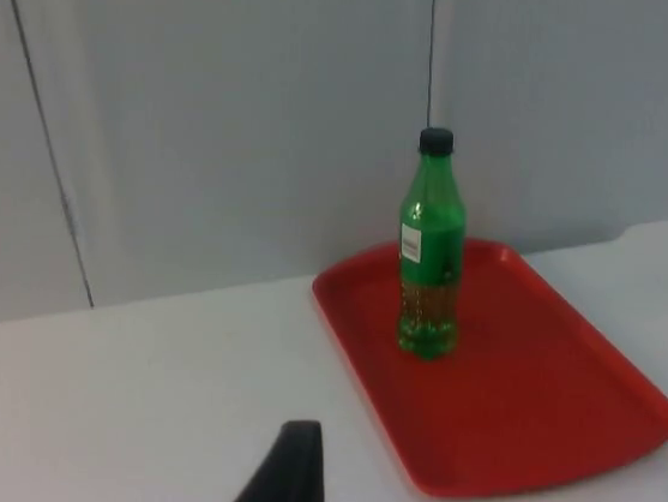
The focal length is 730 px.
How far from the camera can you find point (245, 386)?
70.4 cm

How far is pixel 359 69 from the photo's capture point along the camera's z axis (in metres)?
0.741

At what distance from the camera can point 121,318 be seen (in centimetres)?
80.1

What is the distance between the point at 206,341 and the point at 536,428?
0.339 meters

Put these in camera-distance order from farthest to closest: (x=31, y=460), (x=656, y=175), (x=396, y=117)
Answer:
(x=656, y=175), (x=396, y=117), (x=31, y=460)

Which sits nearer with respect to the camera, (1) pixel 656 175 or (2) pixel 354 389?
(2) pixel 354 389

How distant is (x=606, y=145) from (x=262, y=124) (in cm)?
41.4

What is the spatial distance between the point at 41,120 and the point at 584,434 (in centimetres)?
56.5

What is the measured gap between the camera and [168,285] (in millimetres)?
824

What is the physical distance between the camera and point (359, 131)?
78.0 centimetres

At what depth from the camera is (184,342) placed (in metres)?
0.764

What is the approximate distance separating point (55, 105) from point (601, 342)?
57.0 cm

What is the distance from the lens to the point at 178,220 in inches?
30.84

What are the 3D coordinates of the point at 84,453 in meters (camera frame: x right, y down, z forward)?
(-0.214, 0.174, 0.635)

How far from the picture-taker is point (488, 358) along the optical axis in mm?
730

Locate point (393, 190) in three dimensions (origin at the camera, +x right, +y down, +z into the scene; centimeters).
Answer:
(6.8, -6.9, 83.3)

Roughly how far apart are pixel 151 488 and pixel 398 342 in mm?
280

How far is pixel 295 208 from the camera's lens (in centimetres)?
81.4

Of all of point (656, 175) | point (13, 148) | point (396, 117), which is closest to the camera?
point (13, 148)

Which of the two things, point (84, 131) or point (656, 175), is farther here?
point (656, 175)

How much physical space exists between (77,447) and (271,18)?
42.3 centimetres

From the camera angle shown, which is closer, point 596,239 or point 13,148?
point 13,148

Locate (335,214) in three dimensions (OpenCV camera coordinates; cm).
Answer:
(0.1, -4.1, 83.1)
